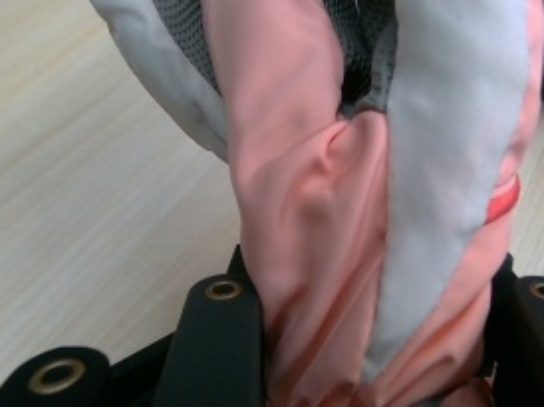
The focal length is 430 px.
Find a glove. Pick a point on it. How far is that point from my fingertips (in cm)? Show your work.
Where the fingertips would meet: at (358, 223), depth ~ 11.4 cm
Glove: at (376, 177), depth ~ 6.7 cm
Forward = object depth - fingertip depth = 6.7 - 11.4 = -4.7 cm
Right of the fingertips ~ -0.1 cm
Down from the fingertips ~ -1.0 cm
Total distance = sqrt(forward**2 + right**2 + down**2) = sqrt((-4.7)**2 + (-0.1)**2 + (-1.0)**2) = 4.8 cm
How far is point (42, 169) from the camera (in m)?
0.231
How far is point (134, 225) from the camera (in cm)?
23.3
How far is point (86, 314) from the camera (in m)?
0.210
